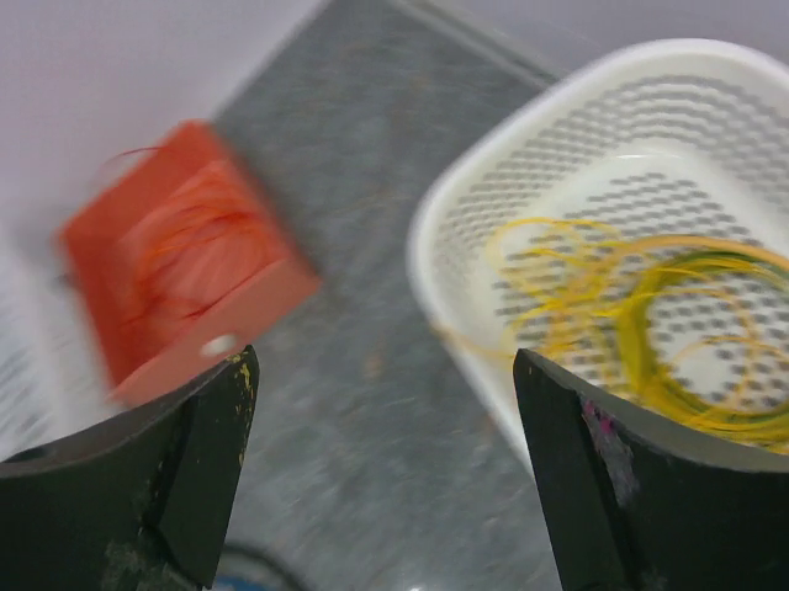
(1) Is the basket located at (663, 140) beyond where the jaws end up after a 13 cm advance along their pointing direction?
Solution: Yes
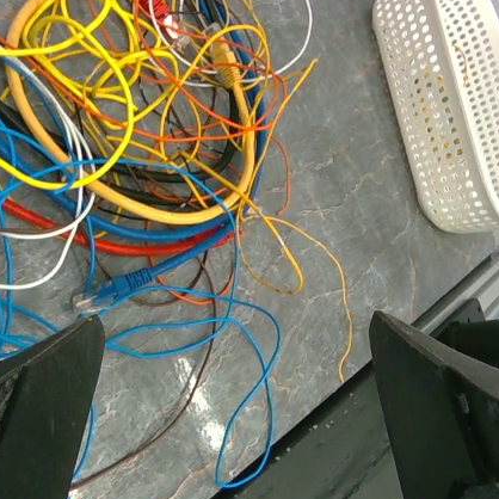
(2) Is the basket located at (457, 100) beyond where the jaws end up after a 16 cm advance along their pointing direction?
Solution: Yes
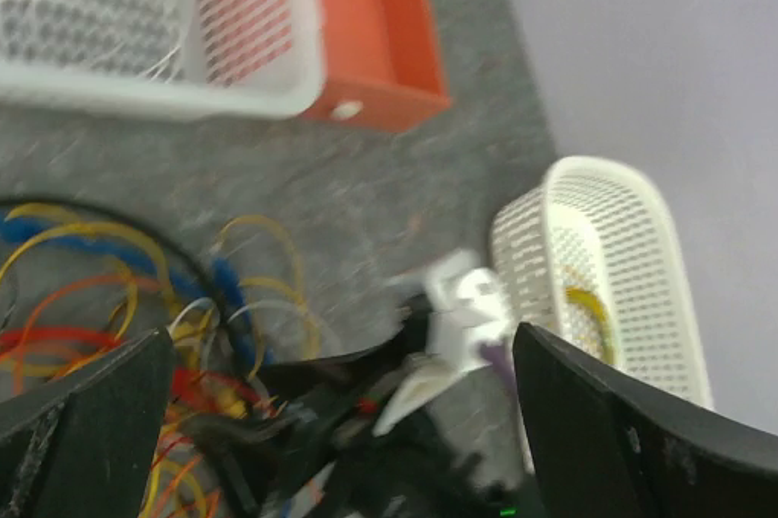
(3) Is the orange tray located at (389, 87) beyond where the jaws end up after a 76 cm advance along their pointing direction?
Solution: No
